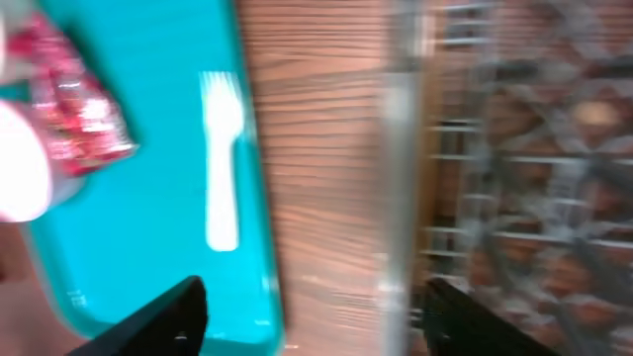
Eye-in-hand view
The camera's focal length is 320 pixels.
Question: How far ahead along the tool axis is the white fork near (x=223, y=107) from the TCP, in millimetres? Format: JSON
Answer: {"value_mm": 187}

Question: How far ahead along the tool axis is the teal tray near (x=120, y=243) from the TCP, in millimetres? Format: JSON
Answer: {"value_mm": 213}

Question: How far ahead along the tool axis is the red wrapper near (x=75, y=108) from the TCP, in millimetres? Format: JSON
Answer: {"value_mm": 209}

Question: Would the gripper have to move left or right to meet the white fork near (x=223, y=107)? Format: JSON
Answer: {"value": "left"}

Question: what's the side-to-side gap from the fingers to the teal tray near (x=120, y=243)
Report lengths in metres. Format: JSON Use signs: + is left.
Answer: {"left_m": 0.213}

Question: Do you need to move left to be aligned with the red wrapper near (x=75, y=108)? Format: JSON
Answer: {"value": true}

